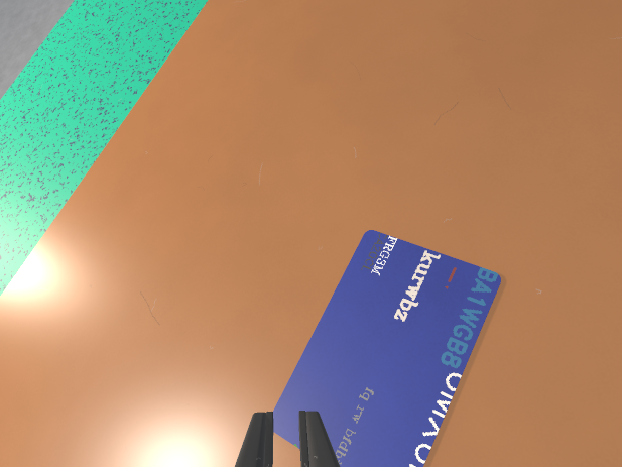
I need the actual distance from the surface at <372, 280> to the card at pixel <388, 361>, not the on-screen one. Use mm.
31 mm

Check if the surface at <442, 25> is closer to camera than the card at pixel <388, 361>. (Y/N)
N

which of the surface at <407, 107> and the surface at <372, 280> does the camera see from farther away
the surface at <407, 107>

